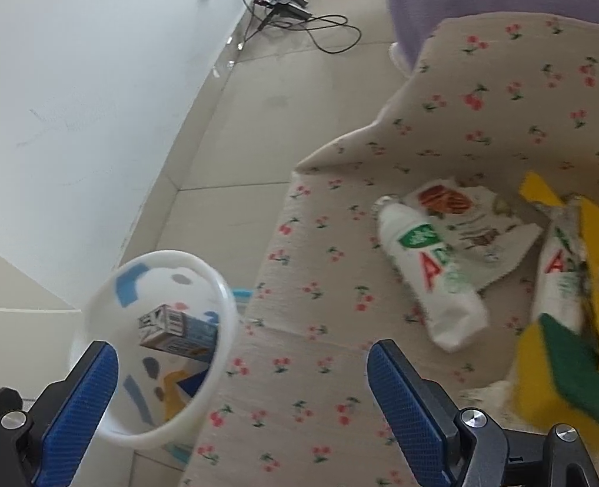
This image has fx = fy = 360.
1. More than 2.6 meters between the camera and pixel (220, 17)?
No
2. What's the distance from my viewpoint to pixel (499, 298) (m)? No need to be exact.
0.23
3. what depth is pixel (201, 251) at
(Unit: m) No need to be exact.
0.73
4. What is the distance between pixel (51, 120) and pixel (220, 17), measured point to point (m)? No need to be exact.
0.82
5. Quick one: pixel (414, 206) or pixel (51, 120), which is farther out from the camera?
pixel (51, 120)
